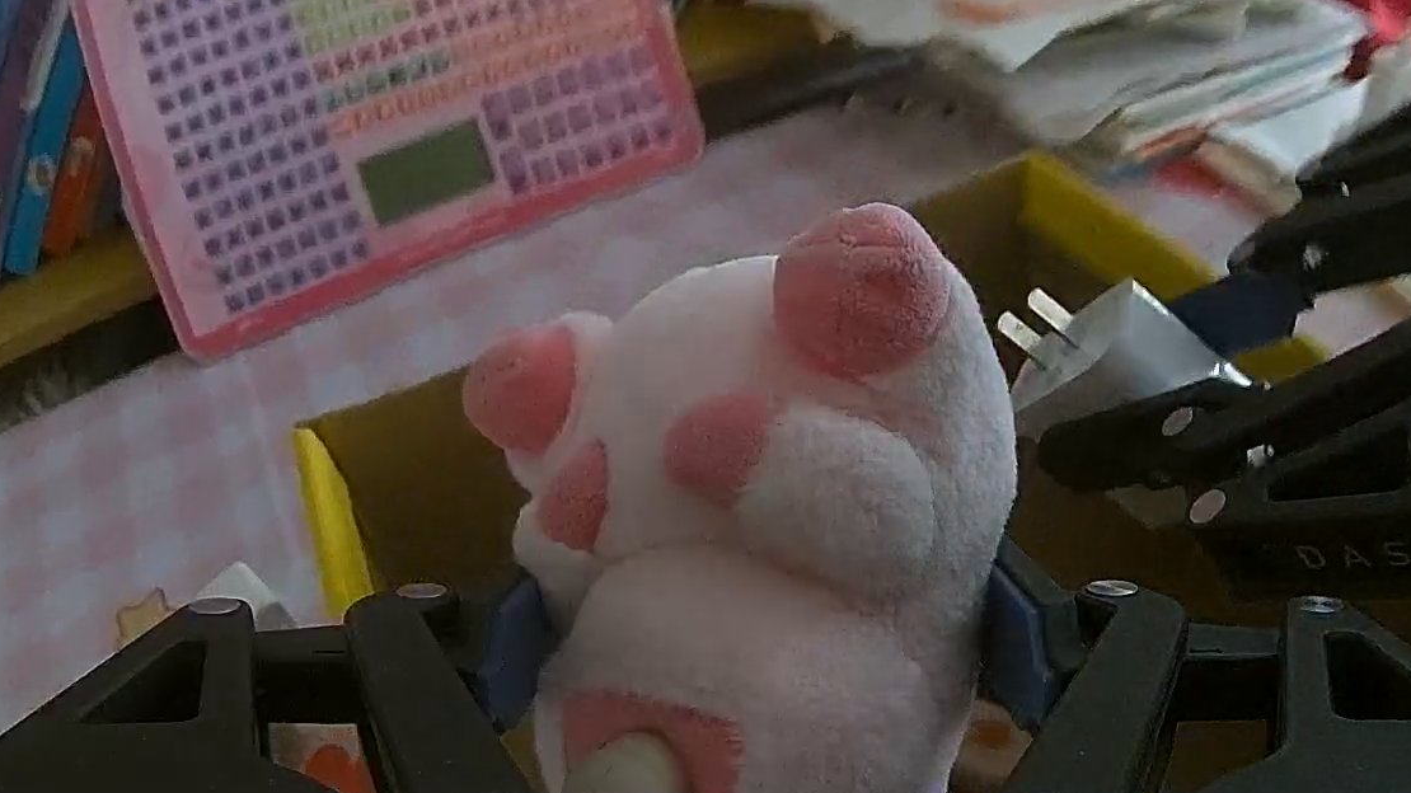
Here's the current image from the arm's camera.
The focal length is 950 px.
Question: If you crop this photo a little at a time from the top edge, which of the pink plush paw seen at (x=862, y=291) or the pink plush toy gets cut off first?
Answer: The pink plush paw.

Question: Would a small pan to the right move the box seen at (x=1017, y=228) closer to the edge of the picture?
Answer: No.

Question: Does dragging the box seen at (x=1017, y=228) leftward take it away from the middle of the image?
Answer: No.

